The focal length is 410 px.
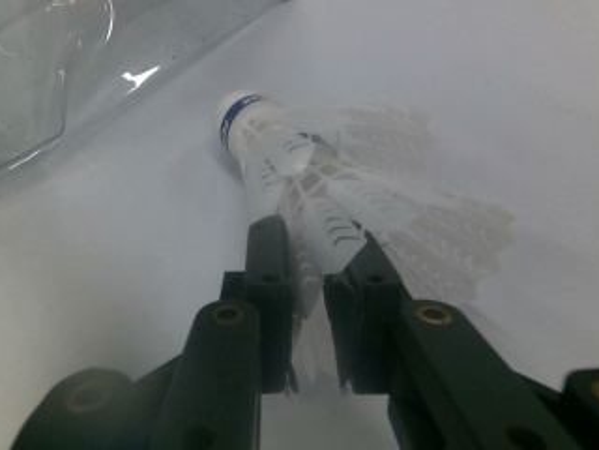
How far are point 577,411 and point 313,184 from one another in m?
0.073

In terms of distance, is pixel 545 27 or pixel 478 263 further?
pixel 545 27

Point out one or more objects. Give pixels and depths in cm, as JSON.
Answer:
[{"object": "white shuttlecock", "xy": [322, 188], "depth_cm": 11.2}]

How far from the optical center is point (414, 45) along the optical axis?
0.187m

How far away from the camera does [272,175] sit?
120 millimetres

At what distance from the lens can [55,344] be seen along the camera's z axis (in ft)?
0.453

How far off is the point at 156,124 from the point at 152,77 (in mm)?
30

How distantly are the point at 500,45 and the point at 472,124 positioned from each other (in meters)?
0.046

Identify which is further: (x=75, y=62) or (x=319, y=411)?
(x=75, y=62)

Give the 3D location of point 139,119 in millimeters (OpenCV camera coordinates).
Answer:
(-74, -49, 182)

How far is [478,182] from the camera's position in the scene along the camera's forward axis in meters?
0.153

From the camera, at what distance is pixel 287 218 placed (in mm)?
110

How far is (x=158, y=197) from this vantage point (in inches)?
6.37

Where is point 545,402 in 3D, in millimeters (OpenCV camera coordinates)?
(37, 27, 64)

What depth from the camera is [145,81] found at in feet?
0.629

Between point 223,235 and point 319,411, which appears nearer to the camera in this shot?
point 319,411

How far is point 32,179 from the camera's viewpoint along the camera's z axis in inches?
6.76

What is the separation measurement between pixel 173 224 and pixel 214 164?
31mm
